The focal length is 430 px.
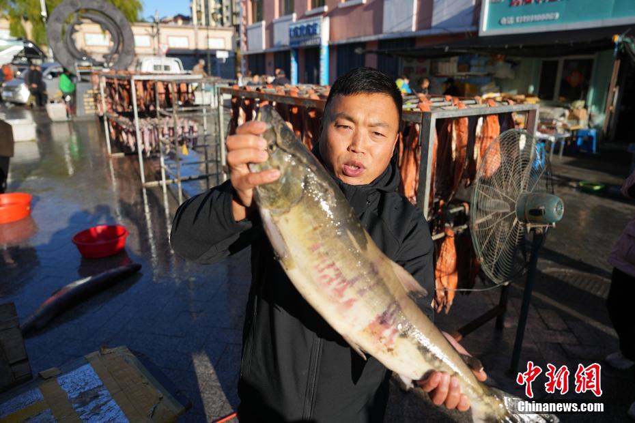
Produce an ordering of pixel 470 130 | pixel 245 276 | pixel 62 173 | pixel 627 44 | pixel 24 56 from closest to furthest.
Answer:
pixel 470 130 < pixel 245 276 < pixel 627 44 < pixel 62 173 < pixel 24 56

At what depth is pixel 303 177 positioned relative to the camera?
159 centimetres

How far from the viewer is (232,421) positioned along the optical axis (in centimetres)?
346

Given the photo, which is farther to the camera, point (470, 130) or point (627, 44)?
point (627, 44)

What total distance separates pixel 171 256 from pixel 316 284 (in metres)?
5.35

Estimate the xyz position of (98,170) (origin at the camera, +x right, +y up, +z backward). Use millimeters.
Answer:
(-5961, 1107, -11578)

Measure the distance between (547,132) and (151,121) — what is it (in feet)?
33.6

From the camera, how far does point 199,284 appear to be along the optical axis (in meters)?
5.62

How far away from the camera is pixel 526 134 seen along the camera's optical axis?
12.3 feet

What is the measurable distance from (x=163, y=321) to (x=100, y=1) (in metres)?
17.5

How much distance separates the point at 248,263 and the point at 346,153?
4.72 meters

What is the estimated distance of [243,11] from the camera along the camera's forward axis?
32.0m

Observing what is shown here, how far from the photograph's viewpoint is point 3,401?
2.53 m

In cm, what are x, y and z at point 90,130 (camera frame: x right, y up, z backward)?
(-952, 339, -1783)

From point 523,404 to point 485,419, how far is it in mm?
265

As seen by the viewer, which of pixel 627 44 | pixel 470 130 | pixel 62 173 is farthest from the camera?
pixel 62 173

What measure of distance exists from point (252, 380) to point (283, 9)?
28.6 meters

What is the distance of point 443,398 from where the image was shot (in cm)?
186

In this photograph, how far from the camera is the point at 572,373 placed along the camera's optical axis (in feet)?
13.4

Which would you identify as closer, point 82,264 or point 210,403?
point 210,403

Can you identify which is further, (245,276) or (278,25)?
(278,25)

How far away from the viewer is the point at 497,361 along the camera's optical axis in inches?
167

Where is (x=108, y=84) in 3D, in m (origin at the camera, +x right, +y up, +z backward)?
(-6.44, 3.93, -13.12)
